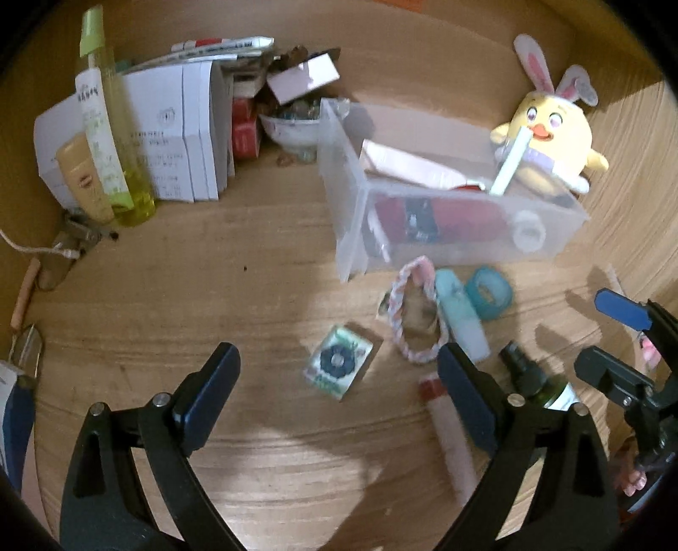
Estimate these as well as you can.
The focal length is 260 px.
| camera-nearest of the dark green bottle at (531, 377) and the teal-and-white tube at (459, 316) | dark green bottle |
| Distance (the spot at (198, 303), the dark green bottle at (531, 377)) (centimetres) | 21.4 |
| deeper object, the pink tube at (448, 432) vs the spot at (198, 303) | spot at (198, 303) |
| depth reading for the small flat packet at (339, 366) (centimetres) | 12.9 |
| proximity winner the spot at (403, 79) vs the spot at (361, 399) | spot at (361, 399) |
| the spot at (360, 310) distance from viewpoint (centimetres) | 16.6 |
